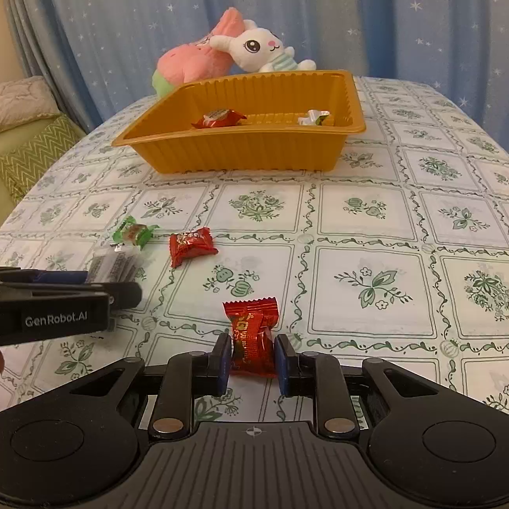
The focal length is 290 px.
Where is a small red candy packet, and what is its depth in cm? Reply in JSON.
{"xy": [253, 318], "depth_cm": 14.3}
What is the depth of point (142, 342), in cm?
19.1
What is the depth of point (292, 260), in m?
0.217
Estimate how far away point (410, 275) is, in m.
0.191
